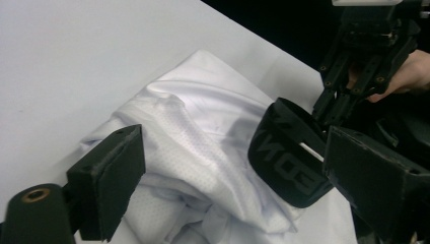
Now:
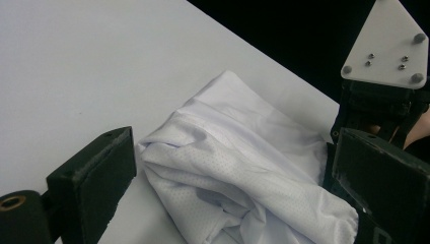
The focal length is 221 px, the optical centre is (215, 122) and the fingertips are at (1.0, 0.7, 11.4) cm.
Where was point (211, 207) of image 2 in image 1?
[170, 205]
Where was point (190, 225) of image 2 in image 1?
[144, 226]
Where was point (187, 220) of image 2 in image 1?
[141, 221]
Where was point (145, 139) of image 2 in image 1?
[90, 137]
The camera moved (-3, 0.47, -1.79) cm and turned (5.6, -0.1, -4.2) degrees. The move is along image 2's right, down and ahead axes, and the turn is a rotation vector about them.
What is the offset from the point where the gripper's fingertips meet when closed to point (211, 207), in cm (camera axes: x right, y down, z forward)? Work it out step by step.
In image 1: (170, 205)
Lens distortion: small
Without the rotation = (170, 205) rotated by (-5.6, 0.1, 4.2) degrees = (161, 227)
Parallax in x = 161 - 211 = -50 px
Pixels from centre = 161 - 215 = -54 px
Depth = (focal length * move right - pixels from centre * move ahead) / parallax = (221 * (-3) - (-54) * (-1.79)) / (-50) = (-663 - 96.66) / (-50) = -759.66 / (-50) = 15.2 cm
Right of the camera = (x - centre x) * depth / focal length = (211 - 215) * 15.2 / 221 = -0.3 cm
Down from the camera = (y - centre y) * depth / focal length = (207 - 122) * 15.2 / 221 = 5.8 cm
Offset = (right, down, depth) - fingertips = (-0.3, 5.8, 15.2) - (1.0, 0.7, 11.4) = (-1.3, 5.1, 3.8) cm
Between the fingers? no
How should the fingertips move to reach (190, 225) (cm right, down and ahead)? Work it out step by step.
In image 1: (144, 226)
Lens distortion: small
Without the rotation = (144, 226) rotated by (-5.6, 0.1, 4.2) degrees = (132, 248)
Parallax in x = 132 - 190 = -58 px
Pixels from centre = 132 - 215 = -83 px
Depth = (focal length * move right - pixels from centre * move ahead) / parallax = (221 * (-3) - (-83) * (-1.79)) / (-58) = (-663 - 148.57) / (-58) = -811.57 / (-58) = 14.0 cm
Right of the camera = (x - centre x) * depth / focal length = (190 - 215) * 14.0 / 221 = -1.6 cm
Down from the camera = (y - centre y) * depth / focal length = (225 - 122) * 14.0 / 221 = 6.5 cm
Offset = (right, down, depth) - fingertips = (-1.6, 6.5, 14.0) - (1.0, 0.7, 11.4) = (-2.6, 5.8, 2.6) cm
Between the fingers? no
